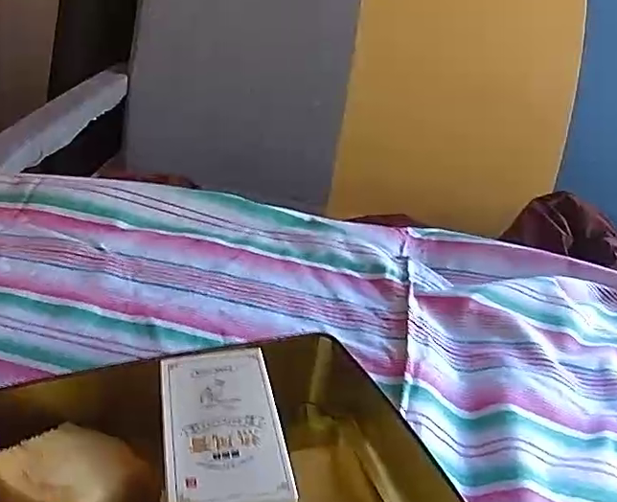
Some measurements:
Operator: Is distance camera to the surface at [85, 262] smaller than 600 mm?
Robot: Yes.
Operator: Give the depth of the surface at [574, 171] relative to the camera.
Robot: Around 954 mm.
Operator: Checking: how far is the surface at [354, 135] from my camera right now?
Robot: It's 980 mm away.
